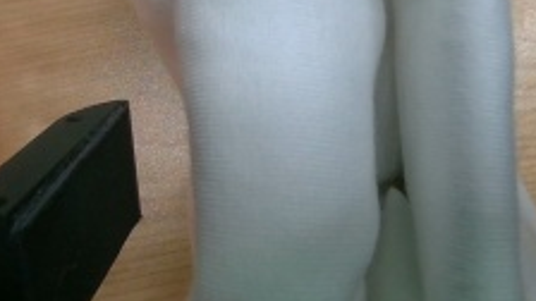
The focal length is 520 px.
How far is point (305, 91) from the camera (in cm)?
6.5
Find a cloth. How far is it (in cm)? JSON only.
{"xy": [302, 48], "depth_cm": 6.7}
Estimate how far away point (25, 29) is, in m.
0.15
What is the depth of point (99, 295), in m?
0.14
